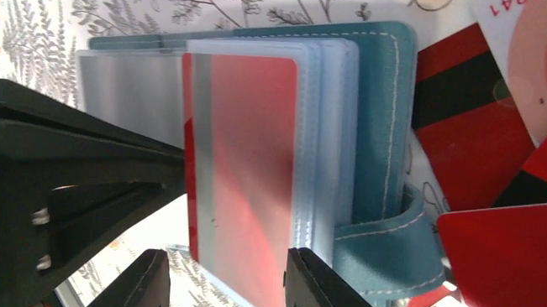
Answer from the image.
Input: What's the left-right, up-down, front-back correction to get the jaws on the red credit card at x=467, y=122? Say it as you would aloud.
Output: Right by five centimetres, up by four centimetres and forward by one centimetre.
